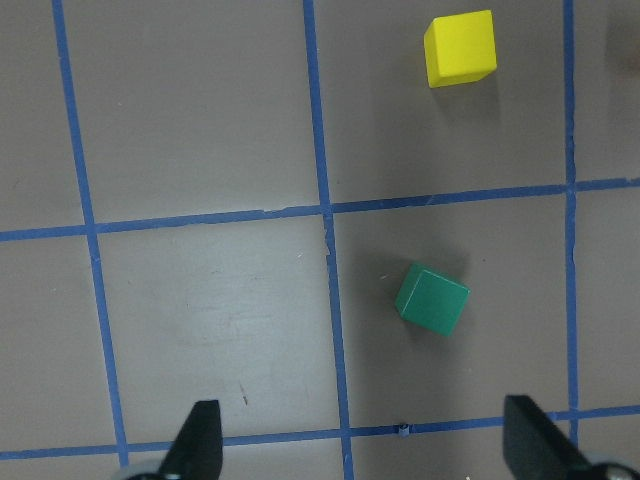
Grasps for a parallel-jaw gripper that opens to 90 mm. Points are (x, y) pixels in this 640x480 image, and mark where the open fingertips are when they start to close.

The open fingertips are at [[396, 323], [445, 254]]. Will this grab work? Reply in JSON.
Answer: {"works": true}

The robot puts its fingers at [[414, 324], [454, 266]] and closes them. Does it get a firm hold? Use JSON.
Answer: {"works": true}

